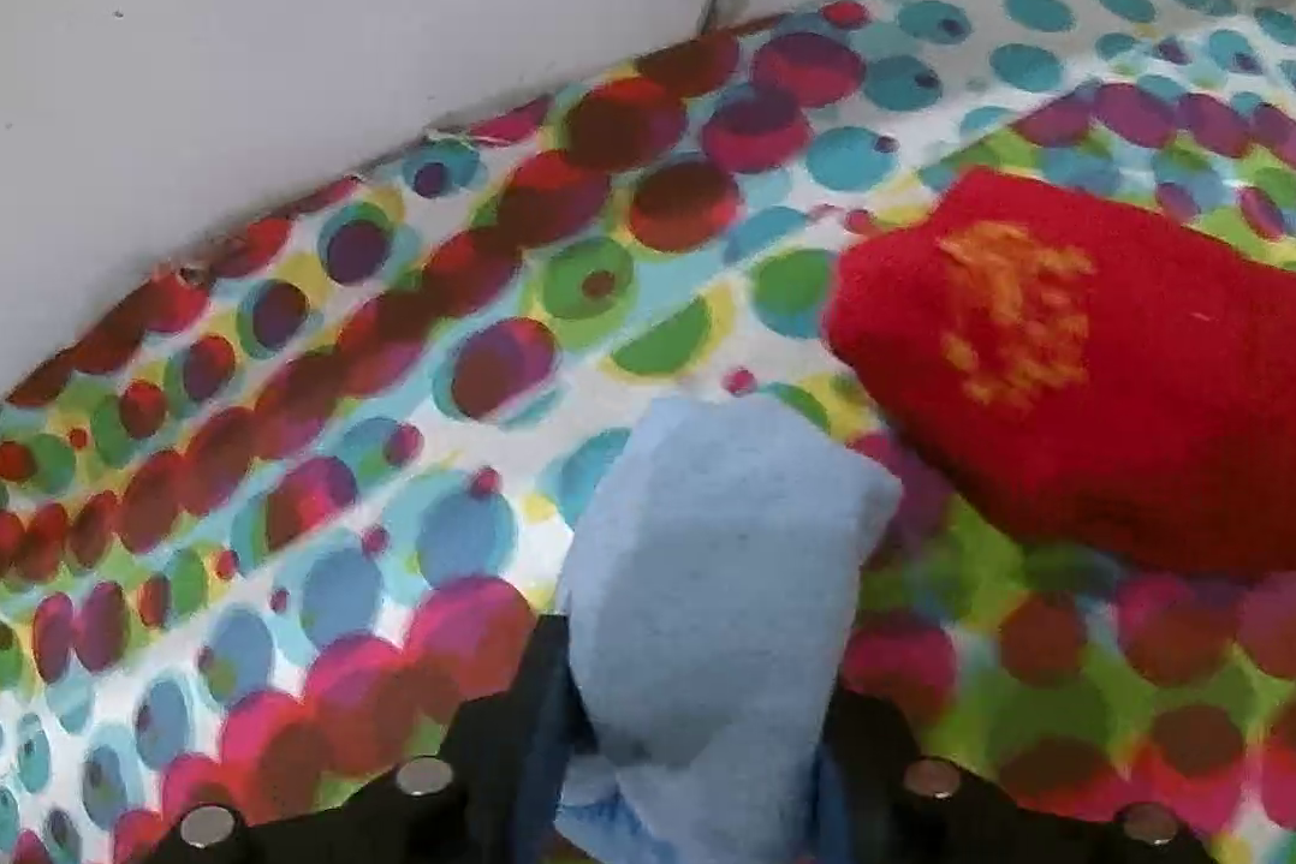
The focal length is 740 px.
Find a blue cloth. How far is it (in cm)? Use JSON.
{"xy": [720, 550], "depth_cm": 10.3}
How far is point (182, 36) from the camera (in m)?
0.137
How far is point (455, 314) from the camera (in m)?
0.175
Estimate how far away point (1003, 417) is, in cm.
10.6
